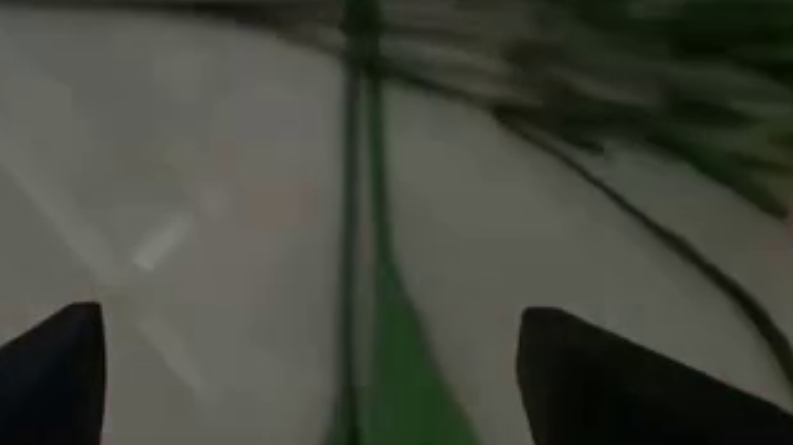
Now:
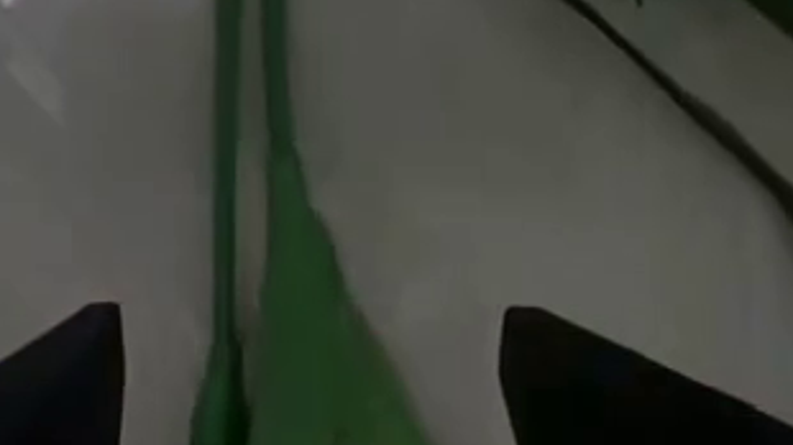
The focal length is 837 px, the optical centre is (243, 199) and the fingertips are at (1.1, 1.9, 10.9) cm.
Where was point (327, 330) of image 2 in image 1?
[416, 378]
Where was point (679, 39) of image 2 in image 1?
[640, 185]
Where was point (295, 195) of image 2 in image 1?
[396, 289]
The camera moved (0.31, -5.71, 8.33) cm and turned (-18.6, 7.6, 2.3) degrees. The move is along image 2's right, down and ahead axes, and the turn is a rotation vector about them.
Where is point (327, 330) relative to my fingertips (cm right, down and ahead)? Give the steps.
Match in image 1: (416, 378)
Lens distortion: small
Corrected for the turn = (416, 378) rotated by (18.6, -7.6, -2.3) degrees = (302, 98)
Disparity in y = 98 − 330 = -232 px
Pixels from centre = 98 − 199 = -101 px
Depth = (focal length × move down − pixels from centre × move ahead) ÷ disparity = (837 × (-5.71) − (-101) × 8.33) ÷ (-232) = (-4779.27 − (-841.33)) ÷ (-232) = -3937.94 ÷ (-232) = 17.0 cm
Right of the camera = (x − centre x) × depth ÷ focal length = (327 − 243) × 17.0 ÷ 837 = 1.7 cm
Down from the camera = (y − centre y) × depth ÷ focal length = (330 − 199) × 17.0 ÷ 837 = 2.7 cm
From the fingertips = (right, down, depth) − fingertips = (1.7, 2.7, 17.0) − (1.1, 1.9, 10.9) = (0.6, 0.8, 6.1) cm
If I closed now, would that point be between the fingertips? no
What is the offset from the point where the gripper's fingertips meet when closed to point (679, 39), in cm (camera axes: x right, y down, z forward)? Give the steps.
Match in image 1: (640, 185)
Lens distortion: small
Corrected for the turn = (640, 185) rotated by (18.6, -7.6, -2.3) degrees = (524, -105)
Disparity in x = 524 − 679 = -155 px
Pixels from centre = 524 − 243 = 281 px
Depth = (focal length × move right − pixels from centre × move ahead) ÷ disparity = (837 × 0.31 − 281 × 8.33) ÷ (-155) = (259.47 − 2340.73) ÷ (-155) = -2081.26 ÷ (-155) = 13.4 cm
Right of the camera = (x − centre x) × depth ÷ focal length = (679 − 243) × 13.4 ÷ 837 = 7.0 cm
Down from the camera = (y − centre y) × depth ÷ focal length = (39 − 199) × 13.4 ÷ 837 = -2.6 cm
From the fingertips = (right, down, depth) − fingertips = (7.0, -2.6, 13.4) − (1.1, 1.9, 10.9) = (5.9, -4.5, 2.5) cm
If I closed now, would that point be between the fingertips? no
